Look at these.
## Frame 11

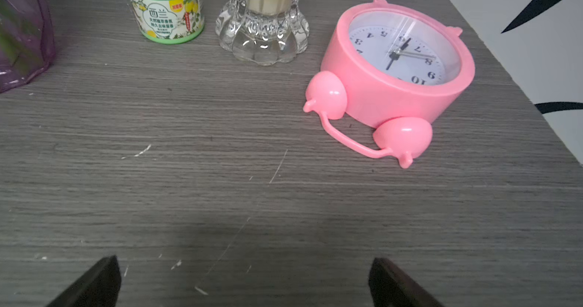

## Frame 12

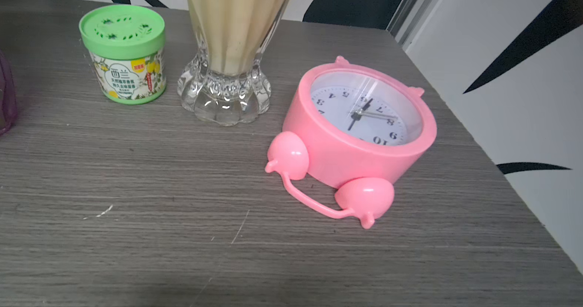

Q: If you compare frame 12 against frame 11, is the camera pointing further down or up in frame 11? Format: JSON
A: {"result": "down"}
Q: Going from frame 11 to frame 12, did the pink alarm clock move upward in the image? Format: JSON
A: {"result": "no"}
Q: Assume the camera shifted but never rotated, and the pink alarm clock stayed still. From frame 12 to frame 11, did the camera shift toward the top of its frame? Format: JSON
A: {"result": "no"}
